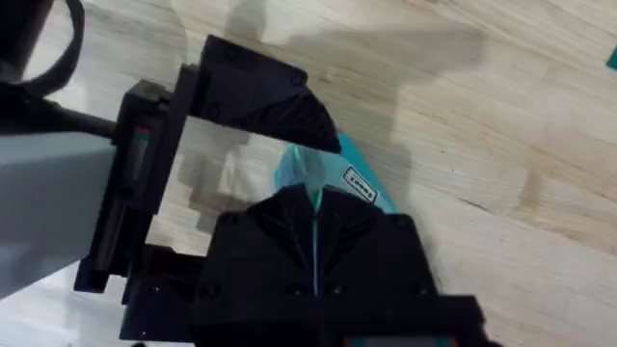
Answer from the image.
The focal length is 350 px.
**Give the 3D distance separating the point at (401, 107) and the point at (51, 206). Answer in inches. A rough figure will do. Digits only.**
10

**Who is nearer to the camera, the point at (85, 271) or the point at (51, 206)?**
point at (51, 206)

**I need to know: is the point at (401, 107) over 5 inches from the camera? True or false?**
True.

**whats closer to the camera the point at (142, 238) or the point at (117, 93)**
point at (142, 238)

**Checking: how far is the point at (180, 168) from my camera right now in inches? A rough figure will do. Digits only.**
13

